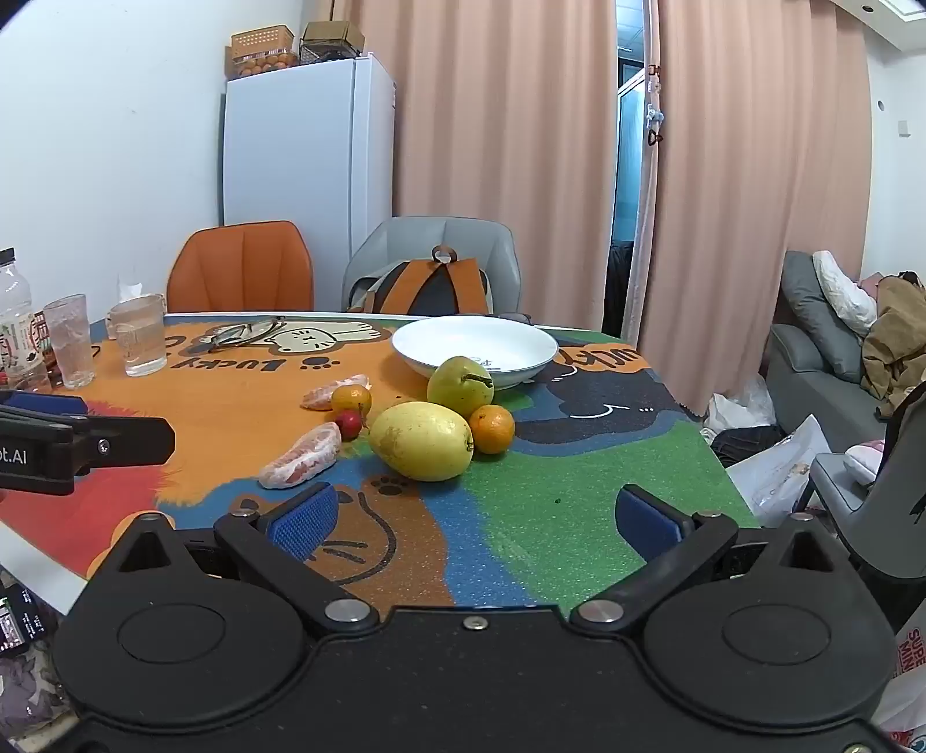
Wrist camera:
Question: Looking at the picture, what's the actual width of the large yellow fruit seen at <422, 440>? Tell me briefly.
Answer: About 80 millimeters.

Question: What distance separates the white bowl seen at <513, 351> from the green pear seen at <461, 385>? Tell me briefly.
Answer: Straight line: 223 millimeters.

Question: Farther one, the green pear seen at <461, 385> or the large yellow fruit seen at <422, 440>? Answer in a sentence.
Answer: The green pear is deeper.

